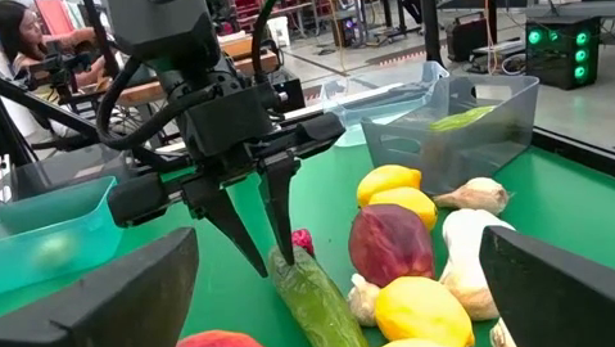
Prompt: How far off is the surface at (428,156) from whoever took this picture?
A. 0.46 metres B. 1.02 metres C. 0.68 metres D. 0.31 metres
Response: A

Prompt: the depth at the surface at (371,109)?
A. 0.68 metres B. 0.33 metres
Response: A

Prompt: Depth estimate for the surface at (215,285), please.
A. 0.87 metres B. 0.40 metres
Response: B

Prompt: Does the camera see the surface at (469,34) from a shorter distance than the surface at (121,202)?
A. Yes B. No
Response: B

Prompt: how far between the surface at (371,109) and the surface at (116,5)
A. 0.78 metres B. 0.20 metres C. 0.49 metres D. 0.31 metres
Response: C

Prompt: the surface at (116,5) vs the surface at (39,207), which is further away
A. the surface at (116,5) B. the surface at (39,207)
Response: B

